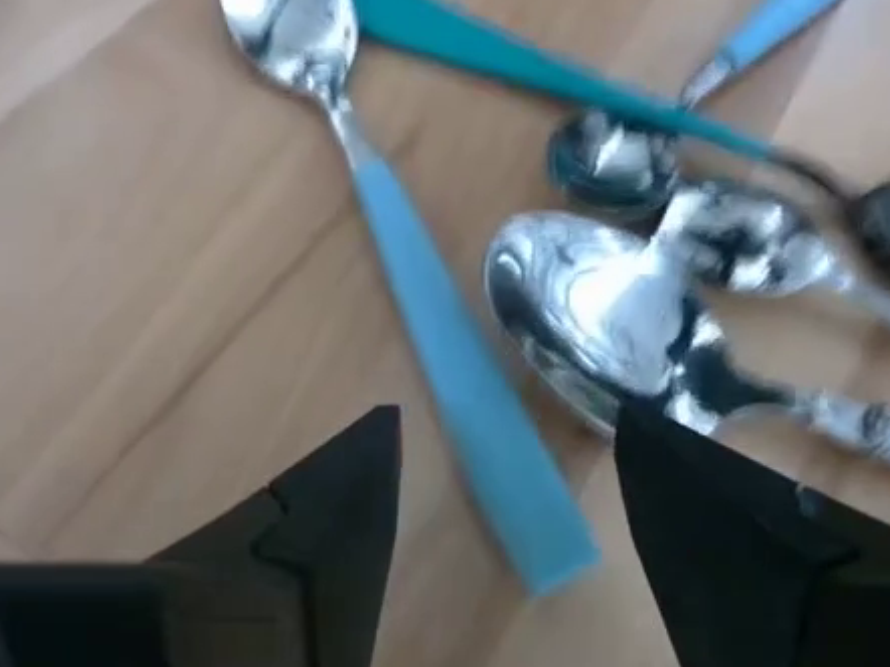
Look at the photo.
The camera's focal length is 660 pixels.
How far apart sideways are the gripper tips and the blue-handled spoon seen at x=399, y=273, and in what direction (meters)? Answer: 0.020 meters to the left.
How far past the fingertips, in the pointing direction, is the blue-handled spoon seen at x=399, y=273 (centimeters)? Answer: Roughly 3.2 centimeters.
